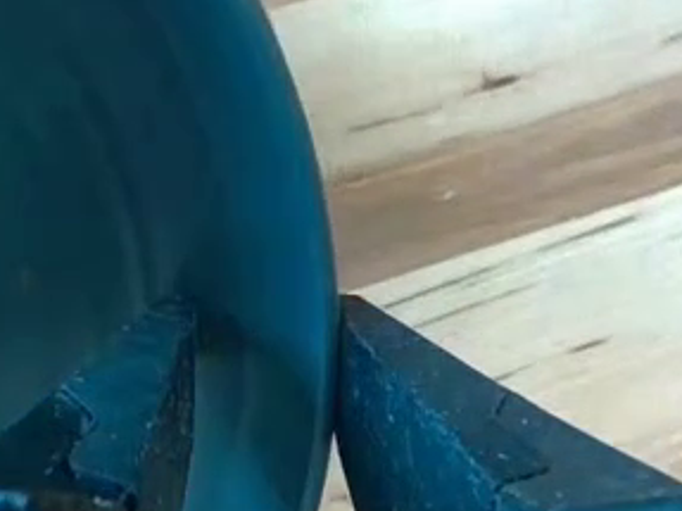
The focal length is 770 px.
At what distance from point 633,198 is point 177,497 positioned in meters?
0.086

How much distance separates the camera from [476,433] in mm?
71

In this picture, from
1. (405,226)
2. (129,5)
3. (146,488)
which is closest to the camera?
(146,488)

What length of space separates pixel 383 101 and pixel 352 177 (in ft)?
0.038

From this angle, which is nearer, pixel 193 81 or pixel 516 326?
pixel 193 81

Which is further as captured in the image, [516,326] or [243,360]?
[516,326]

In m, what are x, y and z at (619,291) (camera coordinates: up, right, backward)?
(-0.005, 0.045, -0.137)

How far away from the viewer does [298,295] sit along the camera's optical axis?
104mm

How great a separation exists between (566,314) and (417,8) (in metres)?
0.058

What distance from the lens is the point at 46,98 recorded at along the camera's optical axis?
0.313 feet

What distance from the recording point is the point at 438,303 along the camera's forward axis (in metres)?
0.127

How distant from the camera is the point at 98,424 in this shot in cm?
6.6

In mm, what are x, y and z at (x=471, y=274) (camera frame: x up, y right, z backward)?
(-3, 20, -127)

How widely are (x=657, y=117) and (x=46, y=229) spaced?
0.093 m

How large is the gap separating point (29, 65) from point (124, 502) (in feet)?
0.205

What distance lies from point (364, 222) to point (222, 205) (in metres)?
0.024

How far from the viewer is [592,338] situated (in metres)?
0.139

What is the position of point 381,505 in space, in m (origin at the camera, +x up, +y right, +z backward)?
(-0.027, 0.004, -0.088)

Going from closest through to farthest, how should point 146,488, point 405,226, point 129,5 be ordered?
point 146,488, point 129,5, point 405,226

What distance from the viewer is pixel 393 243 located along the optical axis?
120 mm

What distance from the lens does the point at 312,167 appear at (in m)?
0.103

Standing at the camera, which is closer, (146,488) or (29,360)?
(146,488)

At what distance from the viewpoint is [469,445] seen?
6.9 centimetres
